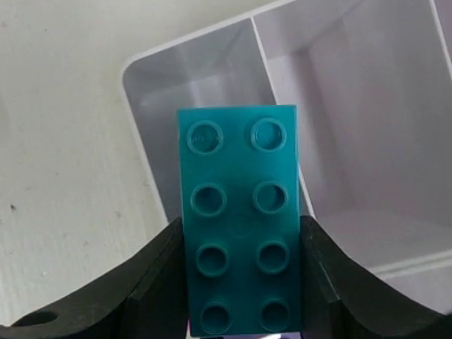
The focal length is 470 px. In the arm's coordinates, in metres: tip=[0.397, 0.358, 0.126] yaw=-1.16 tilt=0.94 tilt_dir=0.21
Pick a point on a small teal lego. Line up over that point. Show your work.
Small teal lego: at (238, 150)
Going straight down, the gripper lands at: (246, 226)
Error right in the image ≈ -0.008 m
Error up in the image ≈ 0.022 m
Image right, in the arm's axes = (cos(yaw), sin(yaw)) = (cos(-1.16), sin(-1.16)) = (0.399, -0.917)
Image up, in the arm's axes = (-sin(yaw), cos(yaw)) = (0.917, 0.399)
Move = error right × image right + error up × image up = -0.008 × (0.399, -0.917) + 0.022 × (0.917, 0.399) = (0.017, 0.016) m
Goal = tip + move = (0.397, 0.358) + (0.017, 0.016) = (0.414, 0.374) m
Distance to move = √(0.017² + 0.016²) = 0.023 m
Lined up to begin with (within 0.02 m)? 0.023 ≥ 0.02, so no
